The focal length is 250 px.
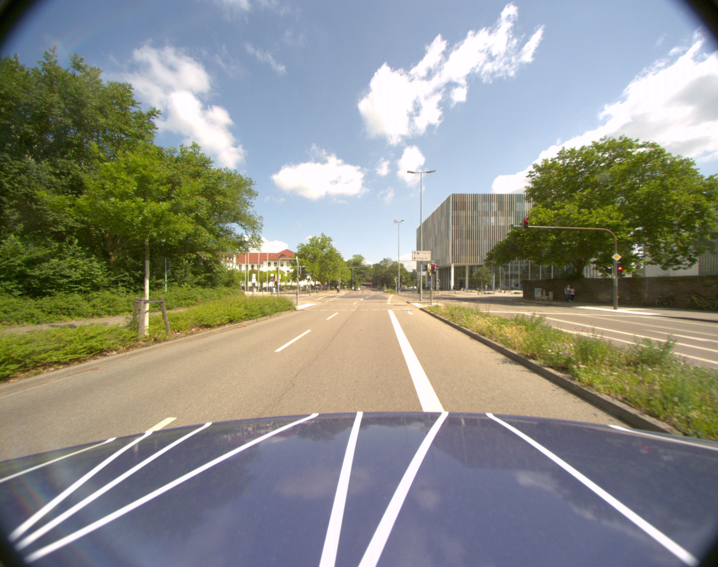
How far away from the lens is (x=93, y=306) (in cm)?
1066

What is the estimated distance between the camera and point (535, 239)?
24370mm

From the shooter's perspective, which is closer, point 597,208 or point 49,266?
point 49,266

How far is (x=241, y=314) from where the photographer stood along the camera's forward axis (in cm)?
1047

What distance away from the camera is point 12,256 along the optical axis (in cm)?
847

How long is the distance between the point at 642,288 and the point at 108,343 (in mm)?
30940

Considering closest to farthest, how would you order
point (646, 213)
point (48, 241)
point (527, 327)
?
1. point (527, 327)
2. point (48, 241)
3. point (646, 213)

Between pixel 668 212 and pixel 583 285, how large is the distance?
25.8 feet

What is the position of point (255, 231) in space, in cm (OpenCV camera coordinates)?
(-1255, -649, 3013)

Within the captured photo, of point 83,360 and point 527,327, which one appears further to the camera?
point 527,327

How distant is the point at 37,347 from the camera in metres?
4.88

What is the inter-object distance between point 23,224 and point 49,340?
10.7m

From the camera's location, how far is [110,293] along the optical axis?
13.3m

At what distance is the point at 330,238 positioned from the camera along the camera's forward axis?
181ft

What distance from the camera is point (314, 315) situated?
14.8 meters

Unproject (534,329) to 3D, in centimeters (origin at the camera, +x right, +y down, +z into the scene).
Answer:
(490, 121, 711)

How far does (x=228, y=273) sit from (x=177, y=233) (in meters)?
18.1

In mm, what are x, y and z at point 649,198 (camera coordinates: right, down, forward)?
(22675, -6857, 19762)

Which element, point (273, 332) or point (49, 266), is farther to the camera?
point (49, 266)

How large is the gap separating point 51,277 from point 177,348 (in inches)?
283

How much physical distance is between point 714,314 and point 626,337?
43.6 ft

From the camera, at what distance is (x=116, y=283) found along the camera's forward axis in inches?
531

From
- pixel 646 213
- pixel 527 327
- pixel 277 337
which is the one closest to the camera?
pixel 527 327
